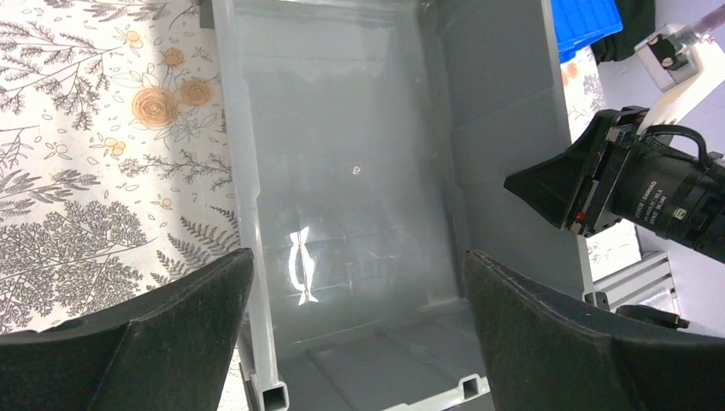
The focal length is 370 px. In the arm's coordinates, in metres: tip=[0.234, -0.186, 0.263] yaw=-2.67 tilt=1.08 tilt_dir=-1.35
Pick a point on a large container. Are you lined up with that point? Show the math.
Large container: at (393, 96)
Spot straight below the gripper: (256, 261)
Gap right in the picture ≈ 0.152 m
Gap up in the picture ≈ 0.203 m
Picture right, in the arm's axes = (cos(yaw), sin(yaw)) = (cos(-2.67), sin(-2.67)) = (-0.891, -0.454)
Picture up, in the arm's axes = (-sin(yaw), cos(yaw)) = (0.454, -0.891)
Move = gap right × picture right + gap up × picture up = 0.152 × (-0.891, -0.454) + 0.203 × (0.454, -0.891) = (-0.043, -0.250) m
Target = tip + move = (0.234, -0.186) + (-0.043, -0.250) = (0.191, -0.436) m
Length of the move = √((-0.043)² + (-0.250)²) = 0.254 m
Lined up (within 0.02 m)? 0.254 ≥ 0.02, so no
